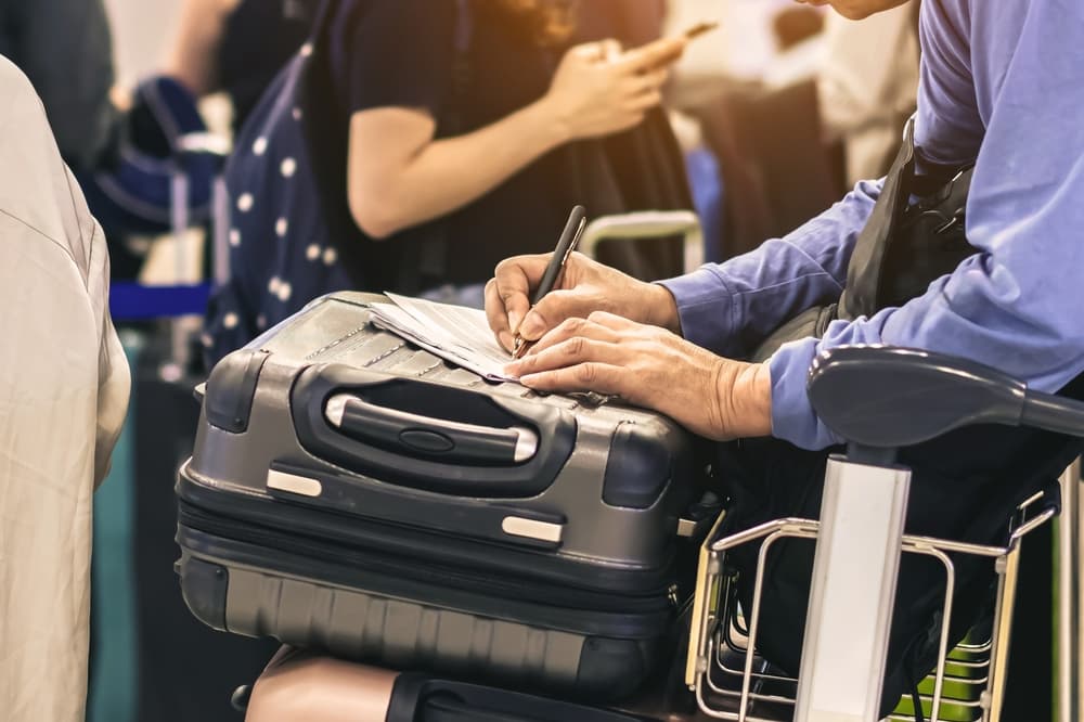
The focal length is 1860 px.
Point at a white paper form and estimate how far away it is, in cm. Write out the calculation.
Position in the image: (446, 333)
Edge pixels: (373, 304), (515, 378)
Size in the image = sqrt((515 - 373)^2 + (378 - 304)^2) = 160 px
Actual size ≈ 12.8 cm
Distance from the camera = focal length * actual size / size in the image = 1860 * 12.8 / 160 = 148.8 cm
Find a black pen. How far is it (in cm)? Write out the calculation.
Position in the image: (556, 266)
Edge pixels: (514, 358), (582, 206)
Size in the image = sqrt((582 - 514)^2 + (358 - 206)^2) = 167 px
Actual size ≈ 14.0 cm
Distance from the camera = focal length * actual size / size in the image = 1860 * 14.0 / 167 = 155.9 cm
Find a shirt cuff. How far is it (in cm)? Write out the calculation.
Position in the image: (796, 398)
Edge pixels: (787, 344), (805, 448)
Size in the image = sqrt((805 - 787)^2 + (448 - 344)^2) = 106 px
Actual size ≈ 7.4 cm
Distance from the camera = focal length * actual size / size in the image = 1860 * 7.4 / 106 = 129.8 cm
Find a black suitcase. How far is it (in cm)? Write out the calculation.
Position in the image: (428, 511)
Edge pixels: (194, 450), (671, 576)
Size in the image = sqrt((671 - 194)^2 + (576 - 450)^2) = 493 px
Actual size ≈ 34.7 cm
Distance from the camera = focal length * actual size / size in the image = 1860 * 34.7 / 493 = 130.9 cm
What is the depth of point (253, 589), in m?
1.33
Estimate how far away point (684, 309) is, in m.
1.57
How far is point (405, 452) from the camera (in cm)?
130.6
